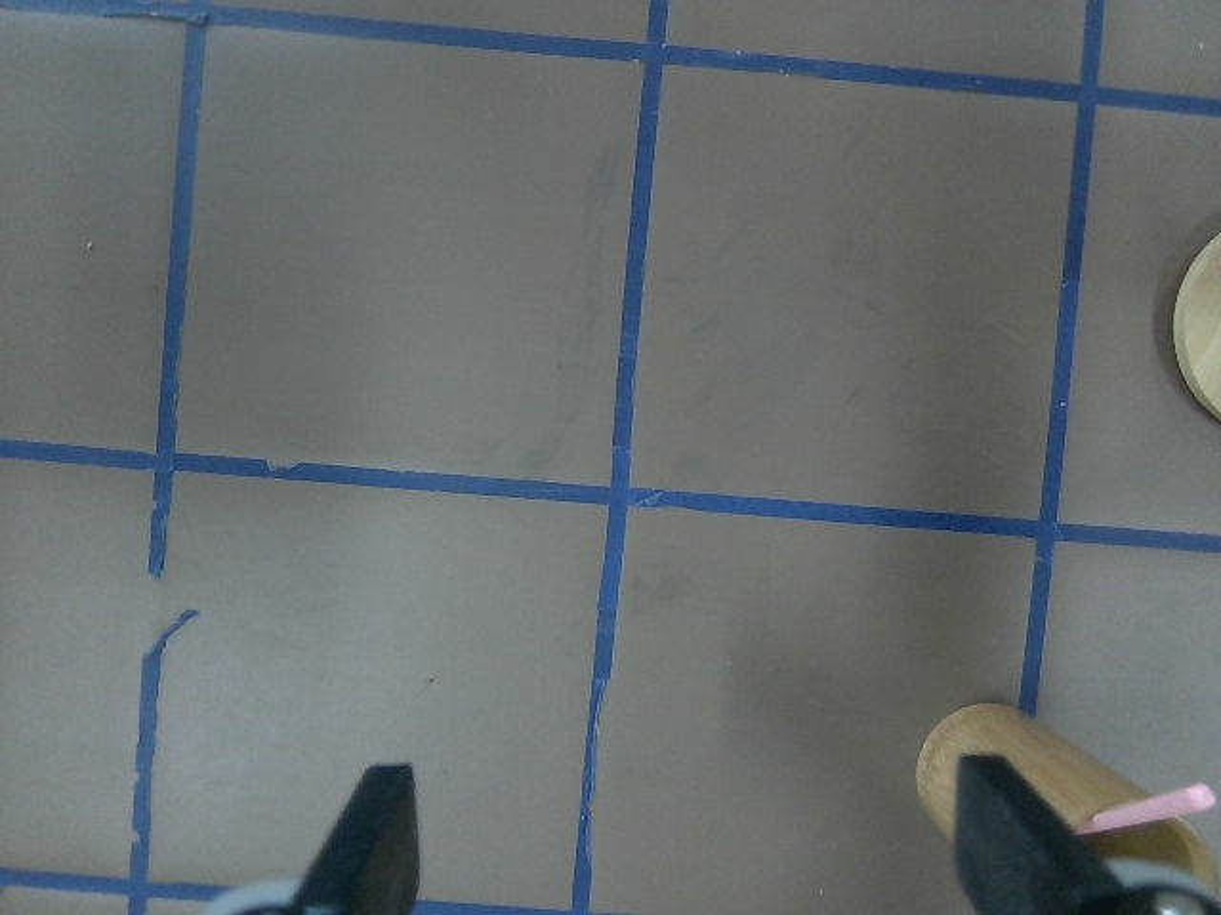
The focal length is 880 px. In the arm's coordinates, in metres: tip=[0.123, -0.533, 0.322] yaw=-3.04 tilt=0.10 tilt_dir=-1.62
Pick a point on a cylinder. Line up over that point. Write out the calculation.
Cylinder: at (1071, 780)
Going straight down, the gripper lands at: (630, 568)
Offset right in the picture ~ 0.191 m
Offset up in the picture ~ -0.086 m
Picture right, in the arm's axes = (cos(yaw), sin(yaw)) = (cos(-3.04), sin(-3.04)) = (-0.995, -0.101)
Picture up, in the arm's axes = (-sin(yaw), cos(yaw)) = (0.101, -0.995)
Move = offset right * picture right + offset up * picture up = 0.191 * (-0.995, -0.101) + (-0.086) * (0.101, -0.995) = (-0.199, 0.066) m
New position = tip + move = (0.123, -0.533) + (-0.199, 0.066) = (-0.076, -0.467) m
Length of the move = sqrt((-0.199)**2 + 0.066**2) = 0.210 m
Lined up already (within 0.02 m)? 0.210 >= 0.02, so no
